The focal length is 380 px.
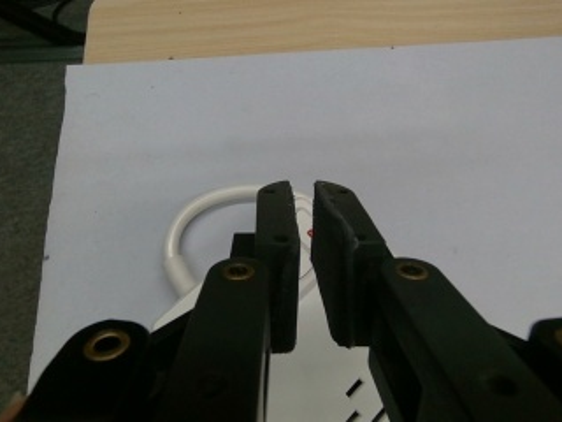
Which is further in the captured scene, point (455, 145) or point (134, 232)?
point (455, 145)

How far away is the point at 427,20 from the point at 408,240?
187mm

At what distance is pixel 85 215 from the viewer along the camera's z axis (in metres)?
0.190

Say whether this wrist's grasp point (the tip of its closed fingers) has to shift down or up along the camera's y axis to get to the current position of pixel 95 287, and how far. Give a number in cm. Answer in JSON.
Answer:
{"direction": "down", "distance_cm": 3.4}

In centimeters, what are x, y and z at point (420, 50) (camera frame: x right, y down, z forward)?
(8.9, -10.3, 24.4)

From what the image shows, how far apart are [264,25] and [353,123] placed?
116 millimetres

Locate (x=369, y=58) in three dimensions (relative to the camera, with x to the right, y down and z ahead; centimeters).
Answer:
(5.5, -9.5, 23.9)

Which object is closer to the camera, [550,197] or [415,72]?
[550,197]

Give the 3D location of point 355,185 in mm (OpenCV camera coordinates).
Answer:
(39, -14, 203)

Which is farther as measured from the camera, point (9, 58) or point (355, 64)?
point (9, 58)

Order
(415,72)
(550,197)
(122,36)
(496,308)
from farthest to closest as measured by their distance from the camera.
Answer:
(122,36), (415,72), (550,197), (496,308)

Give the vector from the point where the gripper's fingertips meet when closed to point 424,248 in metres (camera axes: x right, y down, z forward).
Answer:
(0.063, 0.017, 0.079)

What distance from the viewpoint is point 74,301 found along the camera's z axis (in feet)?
0.568

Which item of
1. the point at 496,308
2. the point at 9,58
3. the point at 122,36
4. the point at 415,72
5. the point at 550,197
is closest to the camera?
the point at 496,308

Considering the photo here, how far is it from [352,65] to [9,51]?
1164 mm

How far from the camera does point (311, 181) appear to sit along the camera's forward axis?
0.665 feet

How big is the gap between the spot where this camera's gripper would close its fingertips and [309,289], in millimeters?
53

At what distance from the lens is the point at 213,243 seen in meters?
0.186

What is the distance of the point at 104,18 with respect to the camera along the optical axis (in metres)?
0.273

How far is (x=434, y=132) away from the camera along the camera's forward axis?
218 mm

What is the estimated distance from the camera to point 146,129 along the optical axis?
0.211 m

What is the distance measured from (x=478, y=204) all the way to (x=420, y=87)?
0.264 feet

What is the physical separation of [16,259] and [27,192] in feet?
0.525

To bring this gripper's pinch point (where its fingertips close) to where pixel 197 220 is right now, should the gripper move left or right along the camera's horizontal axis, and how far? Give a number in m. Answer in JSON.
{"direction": "left", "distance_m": 0.050}

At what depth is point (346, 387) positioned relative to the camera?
0.466 ft

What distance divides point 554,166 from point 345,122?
0.119 metres

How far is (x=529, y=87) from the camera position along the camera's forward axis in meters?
0.235
